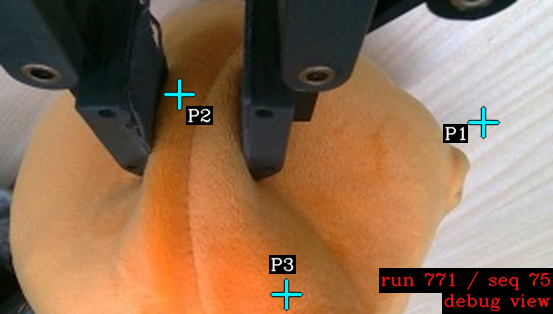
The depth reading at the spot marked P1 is nineteen centimetres.
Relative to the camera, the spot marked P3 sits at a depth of ten centimetres.
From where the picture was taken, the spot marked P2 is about nine centimetres away.
